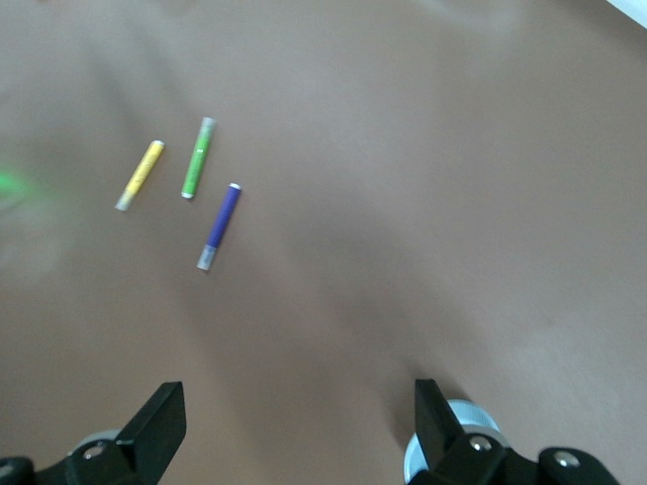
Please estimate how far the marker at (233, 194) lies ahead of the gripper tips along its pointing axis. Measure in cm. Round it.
41 cm along the approach axis.
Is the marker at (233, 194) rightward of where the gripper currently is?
no
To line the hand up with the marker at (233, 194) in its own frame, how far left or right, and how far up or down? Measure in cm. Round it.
Shift 12 cm to the left and 8 cm up.
